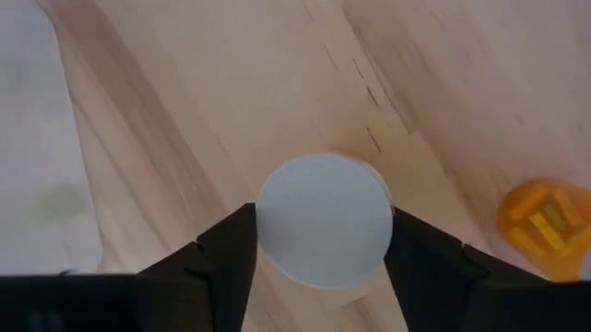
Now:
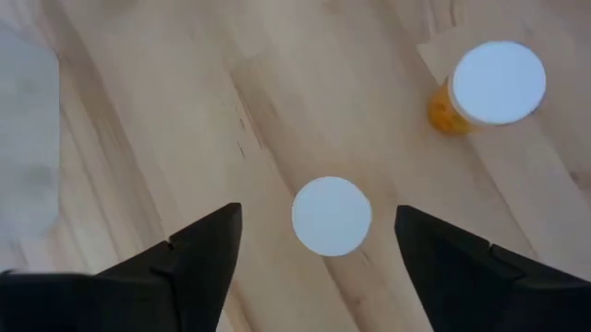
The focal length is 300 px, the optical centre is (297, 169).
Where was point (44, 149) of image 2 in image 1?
[63, 161]
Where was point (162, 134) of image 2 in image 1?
[235, 121]
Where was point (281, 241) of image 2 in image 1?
hidden
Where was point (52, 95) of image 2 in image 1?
[55, 78]
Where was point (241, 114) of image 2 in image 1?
[365, 76]
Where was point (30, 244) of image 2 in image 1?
hidden
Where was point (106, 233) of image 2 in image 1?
hidden
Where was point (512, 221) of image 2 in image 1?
out of view
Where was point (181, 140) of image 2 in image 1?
[267, 129]
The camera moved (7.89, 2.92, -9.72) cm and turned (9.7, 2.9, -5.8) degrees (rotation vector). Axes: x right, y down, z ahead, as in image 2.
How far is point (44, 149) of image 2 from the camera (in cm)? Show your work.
Match in image 1: (63, 161)
Lens distortion: small
With the camera's turn undone = (63, 161) rotated by (-9.7, -2.9, 5.8) degrees = (36, 187)
Disparity in y = 187 - 149 = 38 px
Pixels from centre = 187 - 169 = 18 px
Depth = (focal length * move down - pixels from centre * move ahead) / disparity = (300 * 2.92 - 18 * (-9.72)) / 38 = (876 - (-174.96)) / 38 = 1050.96 / 38 = 27.7 cm
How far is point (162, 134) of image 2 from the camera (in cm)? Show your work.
Match in image 1: (235, 121)
Lens distortion: small
With the camera's turn undone = (235, 121) rotated by (-9.7, -2.9, 5.8) degrees = (223, 165)
Disparity in x = 223 - 162 = 61 px
Pixels from centre = 223 - 297 = -74 px
Depth = (focal length * move right - pixels from centre * move ahead) / disparity = (300 * 7.89 - (-74) * (-9.72)) / 61 = (2367 - 719.28) / 61 = 1647.72 / 61 = 27.0 cm
